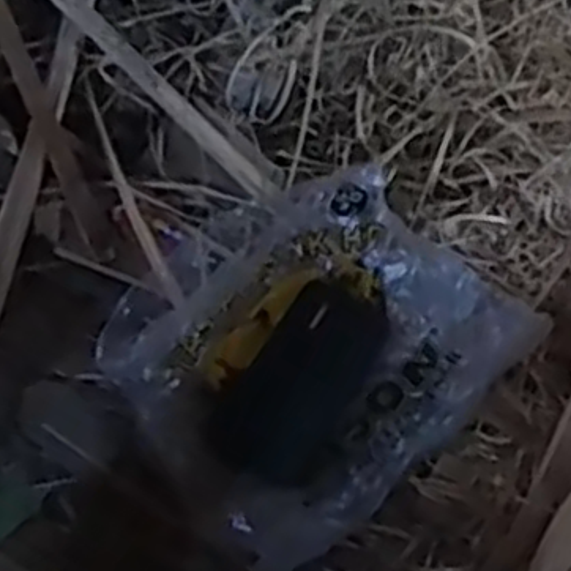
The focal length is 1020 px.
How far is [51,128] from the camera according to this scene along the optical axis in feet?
2.972

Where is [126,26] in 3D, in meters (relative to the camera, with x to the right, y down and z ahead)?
(-0.144, -0.235, 0.948)

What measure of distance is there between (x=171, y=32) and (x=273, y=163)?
163 millimetres

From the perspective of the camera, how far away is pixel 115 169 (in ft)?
2.885

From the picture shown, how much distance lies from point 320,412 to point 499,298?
0.161 metres

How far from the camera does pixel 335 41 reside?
961 mm

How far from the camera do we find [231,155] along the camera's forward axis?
873mm

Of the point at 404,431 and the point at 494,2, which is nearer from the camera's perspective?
the point at 404,431

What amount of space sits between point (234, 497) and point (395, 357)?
0.165 meters

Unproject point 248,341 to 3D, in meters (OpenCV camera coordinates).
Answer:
(-0.029, 0.044, 0.802)

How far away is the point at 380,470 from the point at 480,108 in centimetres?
35.2

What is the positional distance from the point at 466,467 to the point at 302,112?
374mm

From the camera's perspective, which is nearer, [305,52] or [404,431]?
[404,431]

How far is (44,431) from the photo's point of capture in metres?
0.775

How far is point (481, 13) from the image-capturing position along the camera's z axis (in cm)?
92.9

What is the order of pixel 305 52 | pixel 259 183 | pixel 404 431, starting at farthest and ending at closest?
1. pixel 305 52
2. pixel 259 183
3. pixel 404 431

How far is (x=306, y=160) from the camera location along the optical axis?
3.026 ft

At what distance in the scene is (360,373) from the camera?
782 mm

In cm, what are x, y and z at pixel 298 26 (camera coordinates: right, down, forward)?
(1.3, -24.0, 96.6)

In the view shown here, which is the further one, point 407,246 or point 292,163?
point 292,163

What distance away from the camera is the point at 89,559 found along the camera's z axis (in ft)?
2.314

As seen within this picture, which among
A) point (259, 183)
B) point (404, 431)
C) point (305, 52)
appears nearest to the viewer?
point (404, 431)

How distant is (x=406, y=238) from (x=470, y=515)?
224 millimetres
